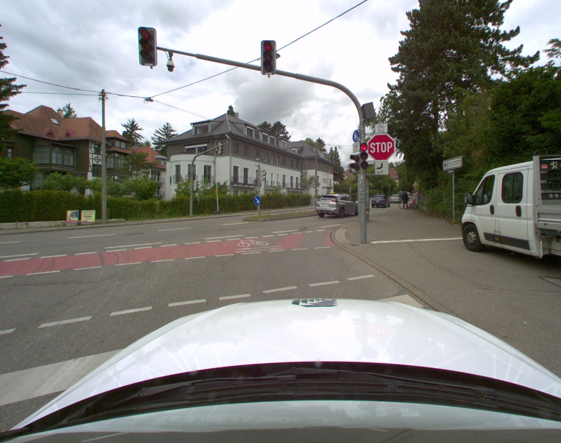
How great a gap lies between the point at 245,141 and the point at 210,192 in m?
10.1

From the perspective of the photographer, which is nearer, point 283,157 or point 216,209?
point 216,209

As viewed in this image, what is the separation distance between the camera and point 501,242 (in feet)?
18.7

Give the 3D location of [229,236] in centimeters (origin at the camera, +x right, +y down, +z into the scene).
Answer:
(-189, 55, 1083)

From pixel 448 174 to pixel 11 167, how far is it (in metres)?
37.0

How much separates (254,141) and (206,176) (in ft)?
27.9

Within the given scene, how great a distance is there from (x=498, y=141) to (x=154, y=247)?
39.3 ft

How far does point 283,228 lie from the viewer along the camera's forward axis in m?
13.1

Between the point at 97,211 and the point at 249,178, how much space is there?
65.2 ft

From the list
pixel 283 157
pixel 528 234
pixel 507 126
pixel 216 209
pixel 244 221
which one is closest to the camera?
pixel 528 234

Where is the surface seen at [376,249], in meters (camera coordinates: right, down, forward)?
(2.92, 0.83, 8.13)

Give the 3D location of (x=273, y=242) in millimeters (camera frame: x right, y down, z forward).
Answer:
(-205, 667, 9602)

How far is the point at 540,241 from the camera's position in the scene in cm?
479

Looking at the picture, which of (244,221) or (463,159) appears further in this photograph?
(244,221)

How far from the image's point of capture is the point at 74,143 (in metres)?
44.9

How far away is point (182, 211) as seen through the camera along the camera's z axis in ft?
87.1

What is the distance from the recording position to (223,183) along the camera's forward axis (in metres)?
36.8

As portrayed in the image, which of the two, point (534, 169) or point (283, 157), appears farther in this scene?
point (283, 157)

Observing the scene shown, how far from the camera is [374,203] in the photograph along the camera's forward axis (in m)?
31.2

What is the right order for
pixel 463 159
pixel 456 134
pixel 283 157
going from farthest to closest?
pixel 283 157 > pixel 456 134 > pixel 463 159

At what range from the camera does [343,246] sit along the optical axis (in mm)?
8400

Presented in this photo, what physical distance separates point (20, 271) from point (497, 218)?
416 inches

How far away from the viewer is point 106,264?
695 cm
